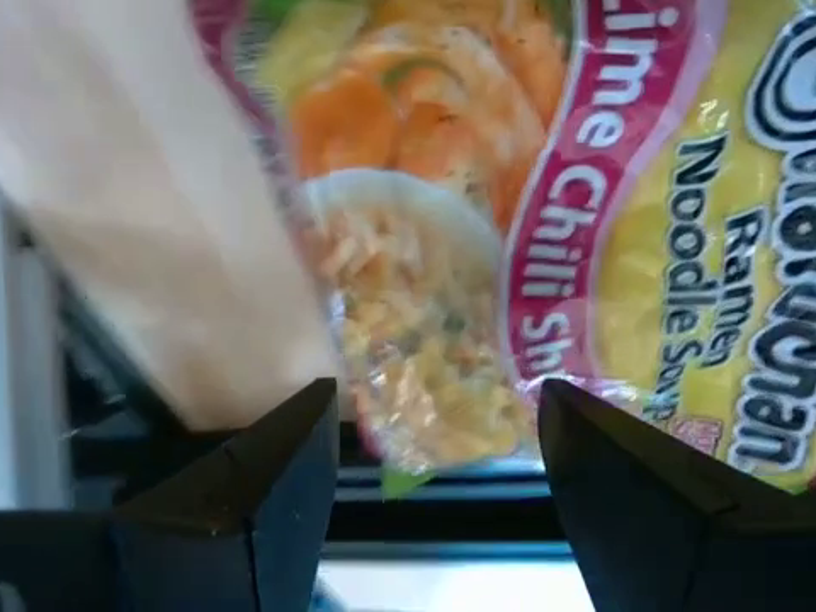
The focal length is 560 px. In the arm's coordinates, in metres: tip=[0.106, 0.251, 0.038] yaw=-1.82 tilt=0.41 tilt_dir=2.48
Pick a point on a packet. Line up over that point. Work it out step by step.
Packet: at (606, 203)
Spot straight below the gripper: (451, 375)
Error right in the picture ≈ 0.023 m
Error up in the picture ≈ 0.037 m
Picture right, in the arm's axes = (cos(yaw), sin(yaw)) = (cos(-1.82), sin(-1.82)) = (-0.247, -0.969)
Picture up, in the arm's axes = (-sin(yaw), cos(yaw)) = (0.969, -0.247)
Move = error right * picture right + error up * picture up = 0.023 * (-0.247, -0.969) + 0.037 * (0.969, -0.247) = (0.030, -0.031) m
Goal = tip + move = (0.106, 0.251) + (0.030, -0.031) = (0.136, 0.220) m
Distance to move = sqrt(0.030^2 + (-0.031)^2) = 0.043 m
Lined up before the move (within 0.02 m)? 0.043 >= 0.02, so no
